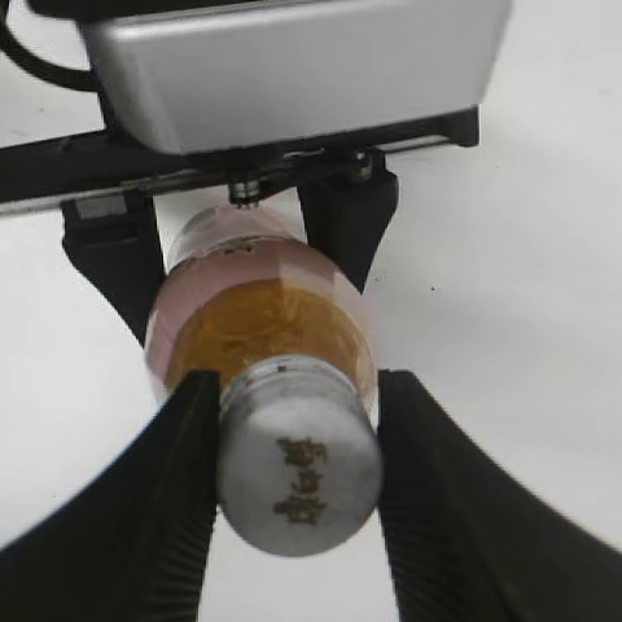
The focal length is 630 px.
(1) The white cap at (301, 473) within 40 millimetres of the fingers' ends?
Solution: Yes.
